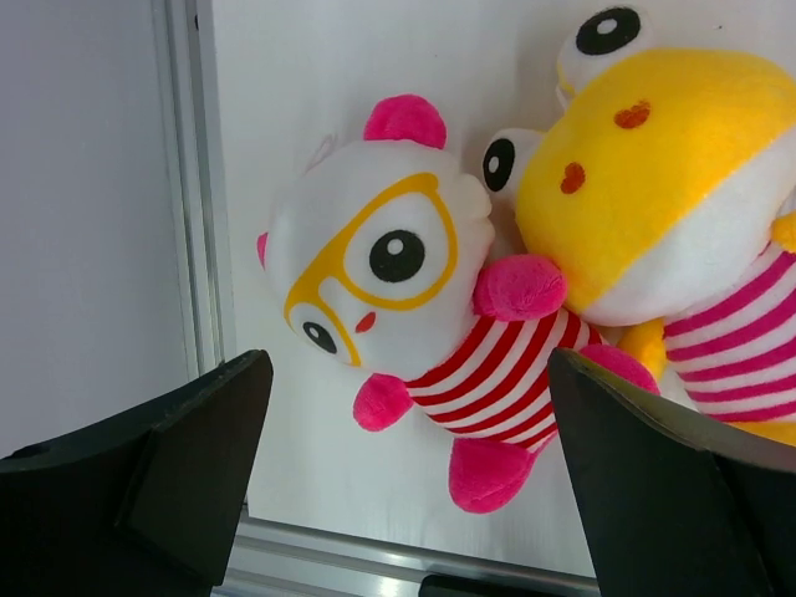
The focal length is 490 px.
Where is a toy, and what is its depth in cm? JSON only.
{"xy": [379, 236], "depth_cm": 19.1}
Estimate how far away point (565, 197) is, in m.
0.184
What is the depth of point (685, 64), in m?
0.171
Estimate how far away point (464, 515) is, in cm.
30.3
